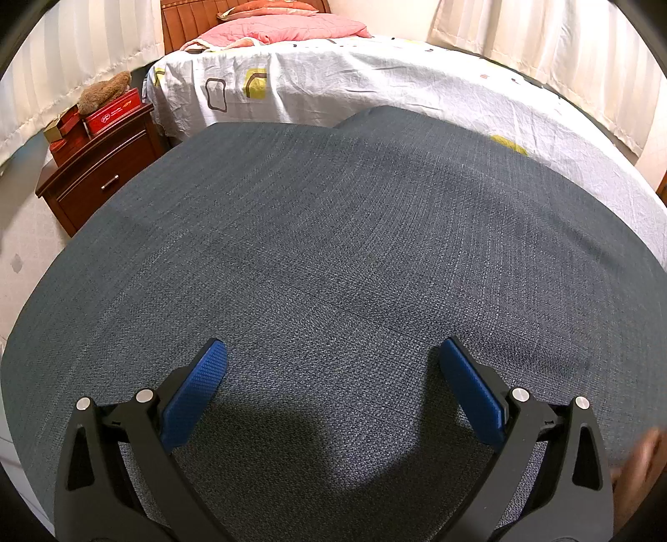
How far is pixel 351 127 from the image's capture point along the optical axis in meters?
0.297

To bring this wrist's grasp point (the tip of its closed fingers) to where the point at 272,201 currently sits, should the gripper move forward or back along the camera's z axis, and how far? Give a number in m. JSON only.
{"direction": "forward", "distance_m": 0.036}

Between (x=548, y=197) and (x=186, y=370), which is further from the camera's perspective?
(x=548, y=197)

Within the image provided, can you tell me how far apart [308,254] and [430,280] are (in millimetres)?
67

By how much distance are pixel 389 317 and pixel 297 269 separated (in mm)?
53

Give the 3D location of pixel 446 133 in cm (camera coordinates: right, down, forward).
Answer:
(15.4, -18.5, 29.1)

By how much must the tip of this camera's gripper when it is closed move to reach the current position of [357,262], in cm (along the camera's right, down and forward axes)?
(1.3, -3.9, 0.6)

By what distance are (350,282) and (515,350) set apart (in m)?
0.097

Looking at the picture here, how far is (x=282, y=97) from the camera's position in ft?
1.532

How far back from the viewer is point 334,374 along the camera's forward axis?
0.337 feet

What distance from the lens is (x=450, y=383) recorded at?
0.093 meters

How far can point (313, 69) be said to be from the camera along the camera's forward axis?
0.407 meters

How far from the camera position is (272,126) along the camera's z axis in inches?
9.42

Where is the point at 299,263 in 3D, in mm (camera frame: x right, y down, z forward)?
(-18, -3, 136)

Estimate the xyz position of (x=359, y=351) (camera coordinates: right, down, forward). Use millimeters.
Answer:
(11, 36, 109)

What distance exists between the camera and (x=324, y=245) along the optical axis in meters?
0.143

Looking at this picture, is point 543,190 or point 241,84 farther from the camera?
point 241,84

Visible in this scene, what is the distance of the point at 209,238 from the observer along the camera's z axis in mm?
148

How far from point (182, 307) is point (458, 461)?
0.503 ft

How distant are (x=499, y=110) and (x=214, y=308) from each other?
0.469 m

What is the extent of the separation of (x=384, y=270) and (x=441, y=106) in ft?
1.238

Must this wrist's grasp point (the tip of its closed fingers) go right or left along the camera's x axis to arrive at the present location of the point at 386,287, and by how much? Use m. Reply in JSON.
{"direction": "right", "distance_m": 0.027}

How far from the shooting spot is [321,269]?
0.134 meters

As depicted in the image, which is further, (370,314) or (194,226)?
(194,226)

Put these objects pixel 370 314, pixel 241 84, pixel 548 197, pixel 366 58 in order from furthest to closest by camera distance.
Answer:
pixel 241 84, pixel 366 58, pixel 548 197, pixel 370 314

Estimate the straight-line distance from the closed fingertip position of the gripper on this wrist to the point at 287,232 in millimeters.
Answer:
65

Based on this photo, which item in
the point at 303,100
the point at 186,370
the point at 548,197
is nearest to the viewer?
the point at 186,370
